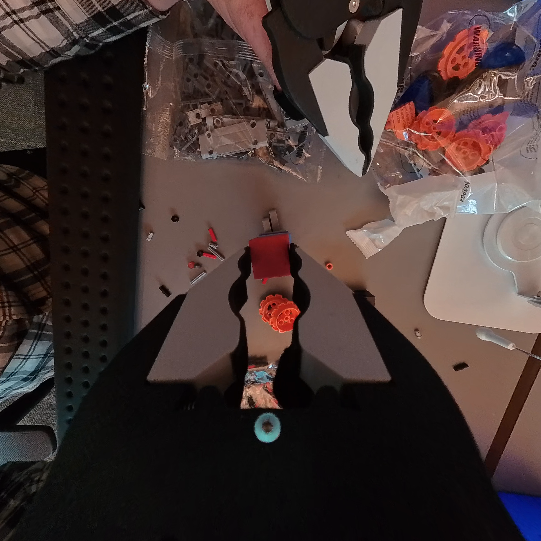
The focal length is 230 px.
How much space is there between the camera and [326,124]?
0.158 metres

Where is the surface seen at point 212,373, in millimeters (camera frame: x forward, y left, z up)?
(65, 17, -29)

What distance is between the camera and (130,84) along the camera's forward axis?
0.733 feet

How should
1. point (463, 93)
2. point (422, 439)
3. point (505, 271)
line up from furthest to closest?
point (505, 271) > point (463, 93) > point (422, 439)

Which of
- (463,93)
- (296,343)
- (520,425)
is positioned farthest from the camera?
(520,425)

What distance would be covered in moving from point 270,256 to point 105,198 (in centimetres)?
21.7

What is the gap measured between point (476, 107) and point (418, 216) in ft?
0.375

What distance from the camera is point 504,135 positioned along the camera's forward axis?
0.214 metres

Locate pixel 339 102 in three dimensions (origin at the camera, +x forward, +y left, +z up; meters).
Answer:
(0.151, -0.046, 0.112)

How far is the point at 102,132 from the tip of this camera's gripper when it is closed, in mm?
227

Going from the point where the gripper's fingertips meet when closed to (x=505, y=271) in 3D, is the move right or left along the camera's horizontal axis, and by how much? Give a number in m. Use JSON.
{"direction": "right", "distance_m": 0.274}

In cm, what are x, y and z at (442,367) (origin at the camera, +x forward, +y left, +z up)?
(29.5, -22.4, -12.6)

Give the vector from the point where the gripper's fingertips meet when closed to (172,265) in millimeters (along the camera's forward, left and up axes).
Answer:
(128, 122, -8)

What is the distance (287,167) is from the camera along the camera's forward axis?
235 millimetres

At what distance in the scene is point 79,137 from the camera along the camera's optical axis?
23.3cm

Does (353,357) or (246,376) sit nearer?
(353,357)

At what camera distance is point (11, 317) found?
25.9 centimetres

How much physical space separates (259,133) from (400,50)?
0.398 ft

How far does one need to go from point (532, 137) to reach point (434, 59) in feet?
0.391

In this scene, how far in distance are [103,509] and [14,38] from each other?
1.059ft

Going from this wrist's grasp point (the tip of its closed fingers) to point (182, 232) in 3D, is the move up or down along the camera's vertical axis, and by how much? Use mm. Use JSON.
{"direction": "up", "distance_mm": 31}

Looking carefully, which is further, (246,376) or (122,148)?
(246,376)

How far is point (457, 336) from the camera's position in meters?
0.286

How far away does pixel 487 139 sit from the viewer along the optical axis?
209 mm

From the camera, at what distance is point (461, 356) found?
29.1cm

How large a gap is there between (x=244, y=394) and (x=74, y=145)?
13.66 inches
